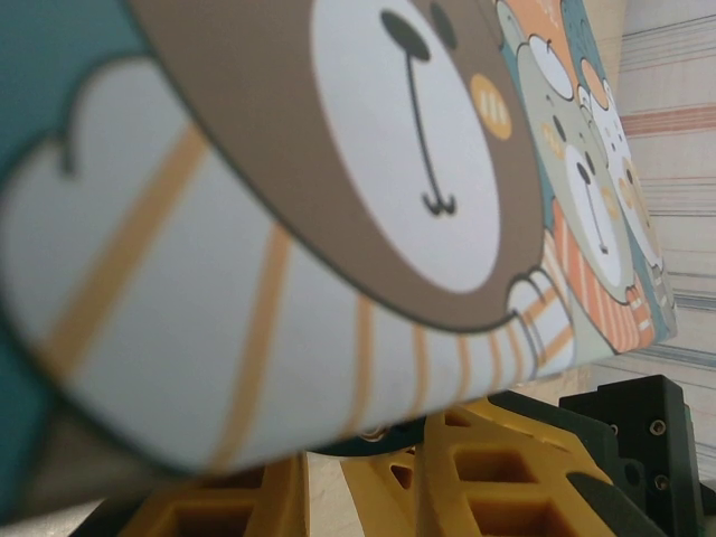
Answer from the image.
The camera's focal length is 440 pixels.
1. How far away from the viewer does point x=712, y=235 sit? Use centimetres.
52.8 cm from the camera.
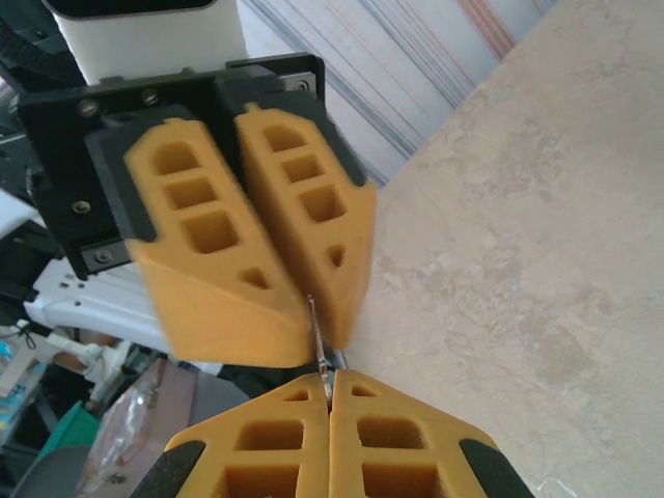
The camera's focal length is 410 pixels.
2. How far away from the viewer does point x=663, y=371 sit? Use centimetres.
26.9 cm from the camera.
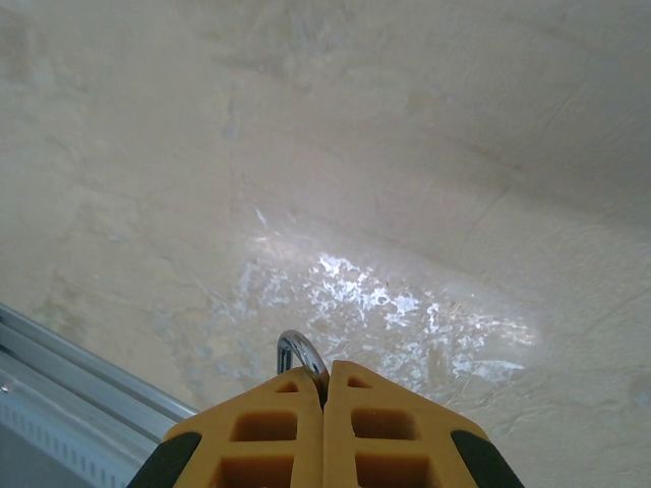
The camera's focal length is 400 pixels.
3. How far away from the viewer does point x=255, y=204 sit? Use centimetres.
19.9 cm from the camera.
